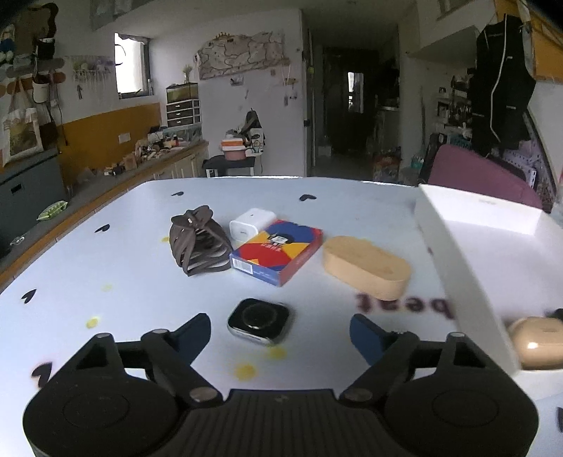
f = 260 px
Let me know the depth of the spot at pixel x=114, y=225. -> About 37.9 centimeters from the camera.
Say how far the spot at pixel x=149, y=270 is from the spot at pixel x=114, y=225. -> About 18.4 centimeters, straight-line.
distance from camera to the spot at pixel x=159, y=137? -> Close to 235.2 centimeters.
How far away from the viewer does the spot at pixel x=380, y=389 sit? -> 6.2 centimeters.
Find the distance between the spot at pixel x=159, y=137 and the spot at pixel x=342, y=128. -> 290.4 centimeters or so.
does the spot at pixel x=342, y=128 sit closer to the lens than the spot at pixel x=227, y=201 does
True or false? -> false
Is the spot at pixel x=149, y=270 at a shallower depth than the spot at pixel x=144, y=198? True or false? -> true
